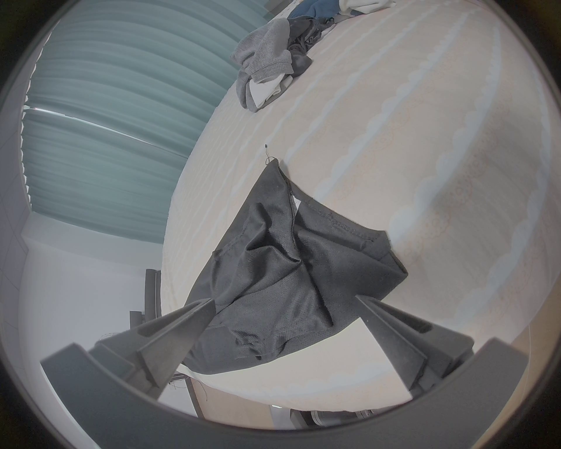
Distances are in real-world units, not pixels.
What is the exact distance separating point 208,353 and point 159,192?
6.455 ft

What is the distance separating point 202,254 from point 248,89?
1.389 ft

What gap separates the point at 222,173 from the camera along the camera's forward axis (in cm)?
35.6

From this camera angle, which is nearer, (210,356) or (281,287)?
(281,287)

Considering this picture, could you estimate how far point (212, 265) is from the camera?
0.761 ft

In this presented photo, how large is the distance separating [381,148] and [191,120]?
1.641 m

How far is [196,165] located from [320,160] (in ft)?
2.443

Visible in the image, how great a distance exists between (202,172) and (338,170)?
1.829ft

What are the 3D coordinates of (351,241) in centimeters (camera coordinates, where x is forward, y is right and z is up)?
(11.5, 5.7, -1.3)

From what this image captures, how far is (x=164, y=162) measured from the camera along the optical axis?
129.7 centimetres

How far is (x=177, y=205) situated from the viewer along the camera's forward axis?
0.825 metres

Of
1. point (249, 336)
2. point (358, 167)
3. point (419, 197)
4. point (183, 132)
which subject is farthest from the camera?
point (183, 132)

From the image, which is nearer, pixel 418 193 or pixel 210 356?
pixel 418 193

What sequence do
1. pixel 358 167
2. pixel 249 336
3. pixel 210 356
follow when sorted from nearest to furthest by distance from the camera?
pixel 358 167 → pixel 249 336 → pixel 210 356

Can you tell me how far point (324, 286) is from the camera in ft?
0.381

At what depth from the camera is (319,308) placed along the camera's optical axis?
11.2 cm

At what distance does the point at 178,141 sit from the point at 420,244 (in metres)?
1.796

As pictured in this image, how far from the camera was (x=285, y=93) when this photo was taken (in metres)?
0.245

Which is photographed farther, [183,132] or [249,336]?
[183,132]

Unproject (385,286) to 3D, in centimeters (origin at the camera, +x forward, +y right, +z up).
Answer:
(8.6, 7.1, -4.2)

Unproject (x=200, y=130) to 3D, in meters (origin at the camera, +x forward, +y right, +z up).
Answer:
(1.224, -0.781, 0.920)

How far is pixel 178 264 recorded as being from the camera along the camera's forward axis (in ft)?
1.671

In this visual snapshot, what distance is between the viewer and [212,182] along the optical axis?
0.397 m
